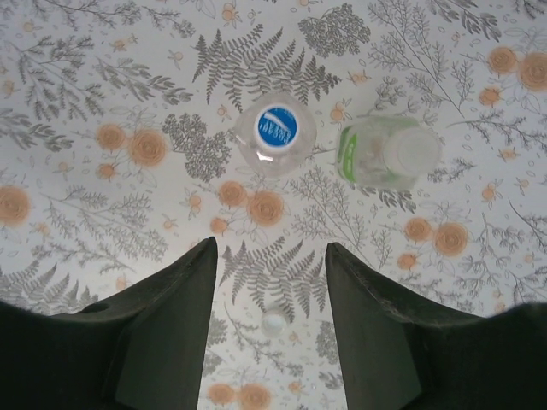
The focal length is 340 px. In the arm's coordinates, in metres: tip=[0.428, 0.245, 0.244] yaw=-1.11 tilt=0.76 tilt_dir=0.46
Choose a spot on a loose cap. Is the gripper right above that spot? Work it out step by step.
Loose cap: at (273, 322)
Going straight down, the gripper lands at: (274, 197)
Gap right in the picture ≈ 0.000 m
Gap up in the picture ≈ -0.145 m
Picture right, in the arm's axes = (cos(yaw), sin(yaw)) = (cos(-1.11), sin(-1.11)) = (0.445, -0.896)
Picture up, in the arm's axes = (-sin(yaw), cos(yaw)) = (0.896, 0.445)
Move = gap right * picture right + gap up * picture up = 0.000 * (0.445, -0.896) + (-0.145) * (0.896, 0.445) = (-0.130, -0.065) m
New position = tip + move = (0.428, 0.245) + (-0.130, -0.065) = (0.298, 0.180) m
Distance to move = sqrt((-0.130)^2 + (-0.065)^2) = 0.145 m
Lined up (within 0.02 m)? 0.145 >= 0.02, so no
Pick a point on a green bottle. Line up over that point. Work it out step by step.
Green bottle: at (389, 154)
Going straight down, the gripper lands at: (274, 197)
Gap right in the picture ≈ 0.076 m
Gap up in the picture ≈ 0.044 m
Picture right, in the arm's axes = (cos(yaw), sin(yaw)) = (cos(-1.11), sin(-1.11)) = (0.445, -0.896)
Picture up, in the arm's axes = (-sin(yaw), cos(yaw)) = (0.896, 0.445)
Move = gap right * picture right + gap up * picture up = 0.076 * (0.445, -0.896) + 0.044 * (0.896, 0.445) = (0.073, -0.049) m
New position = tip + move = (0.428, 0.245) + (0.073, -0.049) = (0.501, 0.196) m
Distance to move = sqrt(0.073^2 + (-0.049)^2) = 0.088 m
Lined up already (within 0.02 m)? 0.088 >= 0.02, so no
